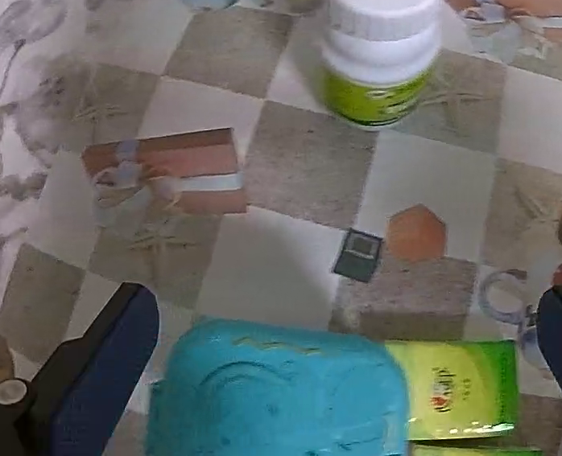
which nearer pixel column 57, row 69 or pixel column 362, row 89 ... pixel column 362, row 89
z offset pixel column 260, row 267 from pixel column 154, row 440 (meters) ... 0.094
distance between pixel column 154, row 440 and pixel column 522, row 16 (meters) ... 0.306
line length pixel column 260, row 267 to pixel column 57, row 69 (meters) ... 0.191
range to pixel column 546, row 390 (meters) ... 0.216
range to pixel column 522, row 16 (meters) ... 0.265
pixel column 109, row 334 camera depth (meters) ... 0.096
